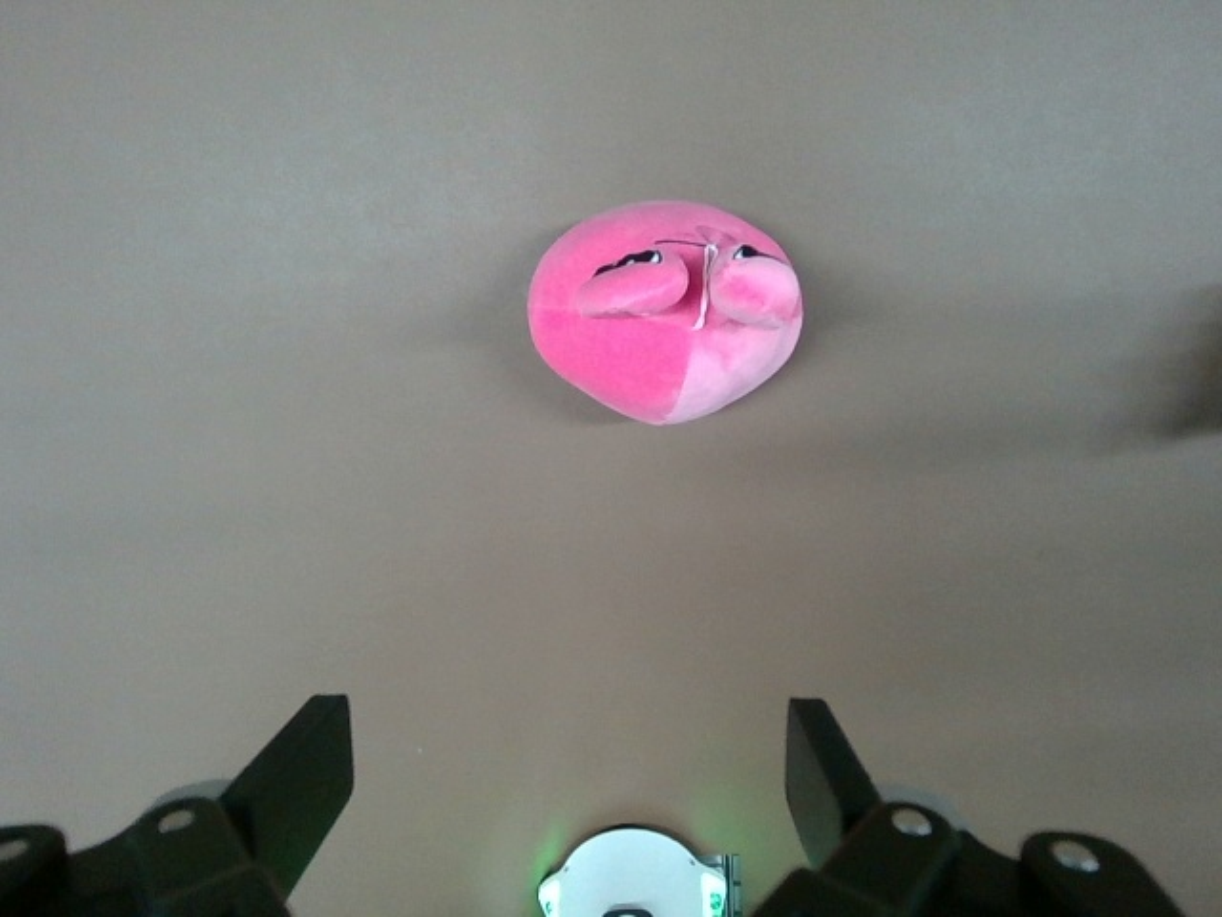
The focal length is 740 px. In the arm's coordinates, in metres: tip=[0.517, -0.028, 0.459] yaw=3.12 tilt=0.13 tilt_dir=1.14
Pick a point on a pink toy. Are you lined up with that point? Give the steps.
Pink toy: at (663, 304)
Going straight down, the gripper lands at: (632, 430)
Offset right in the picture ≈ 0.024 m
Offset up in the picture ≈ 0.099 m
Picture right, in the arm's axes = (cos(yaw), sin(yaw)) = (cos(3.12), sin(3.12)) = (-1.000, 0.022)
Picture up, in the arm's axes = (-sin(yaw), cos(yaw)) = (-0.022, -1.000)
Move = offset right · picture right + offset up · picture up = 0.024 · (-1.000, 0.022) + 0.099 · (-0.022, -1.000) = (-0.026, -0.098) m
Target = tip + move = (0.517, -0.028) + (-0.026, -0.098) = (0.491, -0.126) m
Length of the move = √((-0.026)² + (-0.098)²) = 0.101 m
Lined up (within 0.02 m)? 0.101 ≥ 0.02, so no
